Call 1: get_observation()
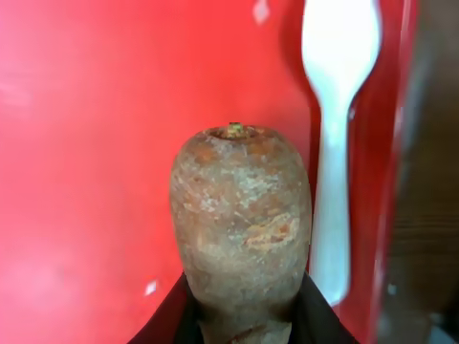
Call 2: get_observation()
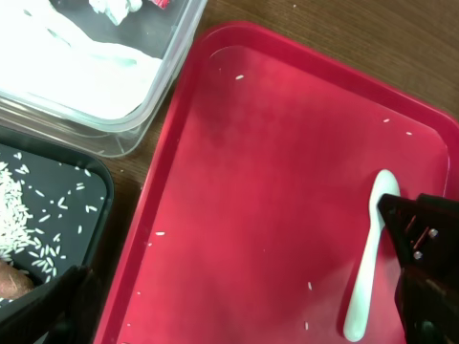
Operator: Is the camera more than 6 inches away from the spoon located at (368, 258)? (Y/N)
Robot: Y
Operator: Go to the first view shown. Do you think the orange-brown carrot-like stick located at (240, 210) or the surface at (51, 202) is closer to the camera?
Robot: the orange-brown carrot-like stick located at (240, 210)
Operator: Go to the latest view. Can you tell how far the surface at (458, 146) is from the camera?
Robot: 12.1 inches
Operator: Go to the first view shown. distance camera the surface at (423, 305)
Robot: 6.8 inches
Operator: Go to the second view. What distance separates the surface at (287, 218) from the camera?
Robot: 10.6 inches
